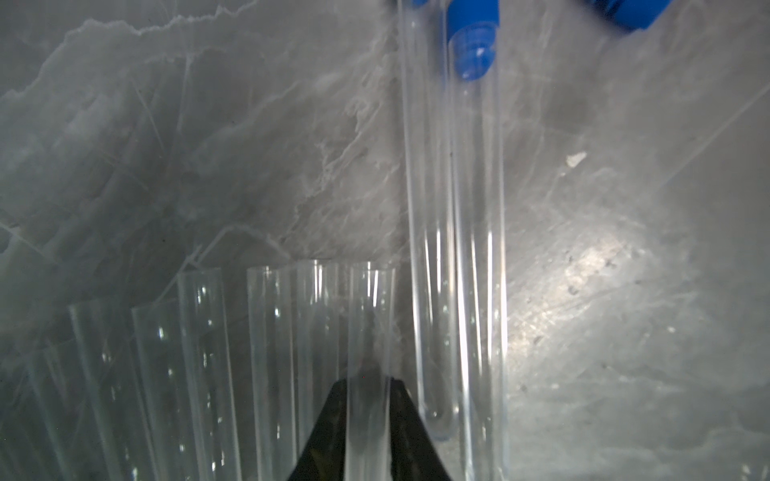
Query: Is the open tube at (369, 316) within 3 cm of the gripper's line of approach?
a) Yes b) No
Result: a)
